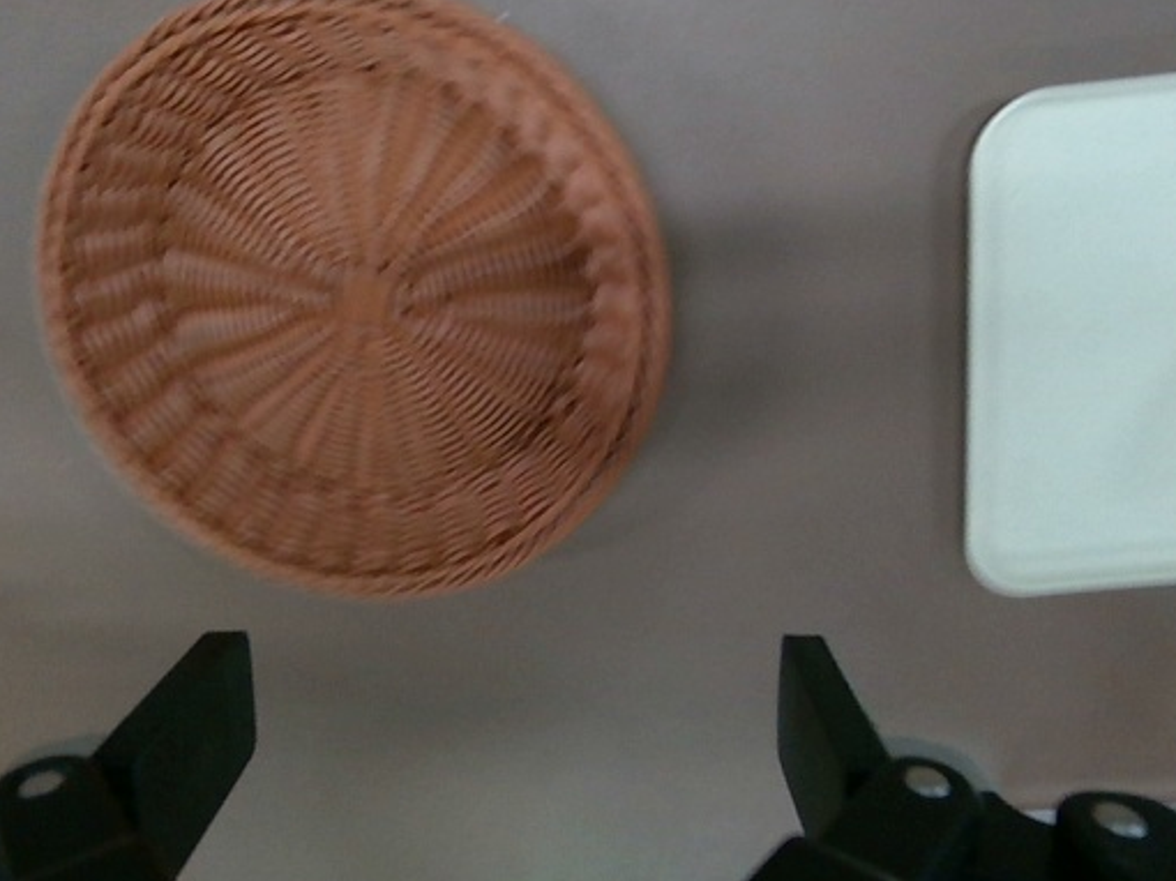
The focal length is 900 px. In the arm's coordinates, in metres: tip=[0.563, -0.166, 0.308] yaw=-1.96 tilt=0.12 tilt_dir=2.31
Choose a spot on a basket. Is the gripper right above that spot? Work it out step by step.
Basket: at (353, 284)
Spot straight below the gripper: (589, 311)
Gap right in the picture ≈ -0.119 m
Gap up in the picture ≈ 0.011 m
Picture right, in the arm's axes = (cos(yaw), sin(yaw)) = (cos(-1.96), sin(-1.96)) = (-0.379, -0.925)
Picture up, in the arm's axes = (-sin(yaw), cos(yaw)) = (0.925, -0.379)
Move = gap right × picture right + gap up × picture up = -0.119 × (-0.379, -0.925) + 0.011 × (0.925, -0.379) = (0.055, 0.106) m
Goal = tip + move = (0.563, -0.166) + (0.055, 0.106) = (0.618, -0.060) m
Distance to move = √(0.055² + 0.106²) = 0.119 m
Lined up (within 0.02 m)? 0.119 ≥ 0.02, so no
